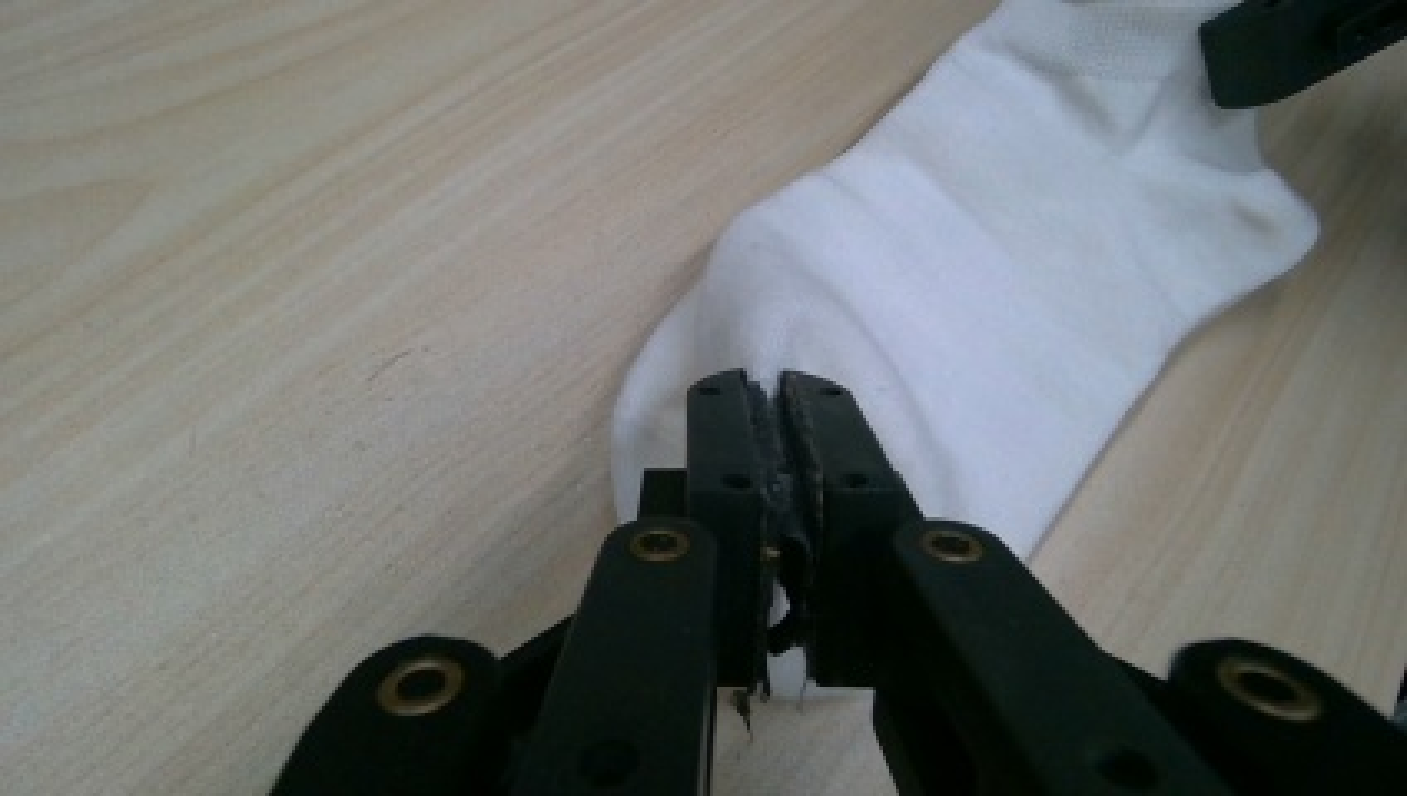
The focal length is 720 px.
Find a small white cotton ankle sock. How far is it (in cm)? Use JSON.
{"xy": [980, 273], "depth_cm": 15.0}
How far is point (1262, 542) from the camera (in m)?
0.150
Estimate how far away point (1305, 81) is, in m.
0.152
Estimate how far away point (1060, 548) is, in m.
0.137
